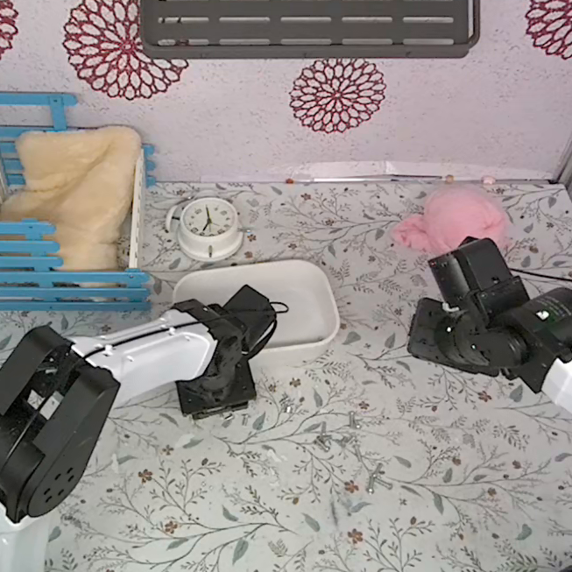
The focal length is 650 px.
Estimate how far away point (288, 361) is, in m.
0.985
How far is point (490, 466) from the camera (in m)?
0.900
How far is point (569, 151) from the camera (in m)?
1.217
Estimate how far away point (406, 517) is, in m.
0.856
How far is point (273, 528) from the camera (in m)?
0.845
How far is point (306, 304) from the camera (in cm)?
105.3
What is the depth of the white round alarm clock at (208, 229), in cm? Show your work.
Physical size ≈ 11.2 cm
Edges: (178, 240), (239, 218)
Apparent size = √((239 − 178)² + (240 − 218)²) = 65 px
Distance = focal length × physical size ÷ apparent size = 650 × 11.2 ÷ 65 = 112.0 cm
